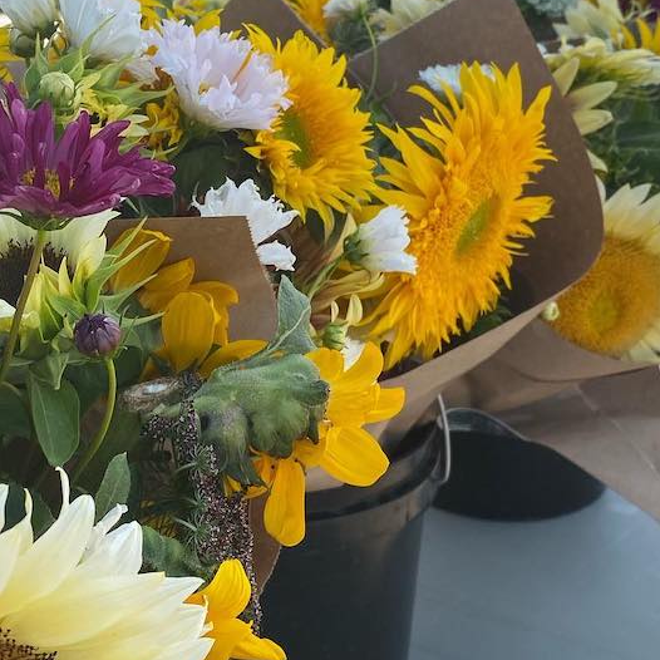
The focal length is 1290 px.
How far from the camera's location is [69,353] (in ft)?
1.07

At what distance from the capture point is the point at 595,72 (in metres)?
0.73

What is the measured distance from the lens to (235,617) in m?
0.35

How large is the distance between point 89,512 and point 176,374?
11 centimetres

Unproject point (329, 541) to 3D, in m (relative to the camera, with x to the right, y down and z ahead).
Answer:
(0.00, 0.10, 0.60)

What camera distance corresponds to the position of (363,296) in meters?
0.55

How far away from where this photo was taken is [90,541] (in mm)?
291

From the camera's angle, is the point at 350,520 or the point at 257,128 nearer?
the point at 257,128

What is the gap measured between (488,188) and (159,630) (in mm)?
324

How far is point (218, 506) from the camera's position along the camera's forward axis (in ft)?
1.20

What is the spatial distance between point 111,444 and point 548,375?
1.21ft

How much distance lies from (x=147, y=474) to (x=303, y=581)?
25 cm

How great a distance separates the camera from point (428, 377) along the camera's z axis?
1.83ft

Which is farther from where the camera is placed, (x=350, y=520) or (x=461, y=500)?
(x=461, y=500)

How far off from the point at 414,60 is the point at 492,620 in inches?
14.7

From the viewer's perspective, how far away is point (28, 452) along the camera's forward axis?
37cm

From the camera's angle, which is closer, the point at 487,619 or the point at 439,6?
the point at 439,6

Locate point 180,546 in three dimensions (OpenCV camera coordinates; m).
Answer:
(-0.04, 0.06, 0.36)

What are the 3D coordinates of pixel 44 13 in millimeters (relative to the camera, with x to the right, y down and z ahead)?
(-113, -125, 499)

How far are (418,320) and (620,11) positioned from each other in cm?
44

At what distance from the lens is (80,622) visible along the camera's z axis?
292mm

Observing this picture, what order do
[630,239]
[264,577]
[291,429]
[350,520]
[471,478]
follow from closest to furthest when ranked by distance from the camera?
[291,429] → [264,577] → [350,520] → [630,239] → [471,478]

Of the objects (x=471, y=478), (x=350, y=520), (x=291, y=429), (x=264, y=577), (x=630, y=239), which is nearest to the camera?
(x=291, y=429)
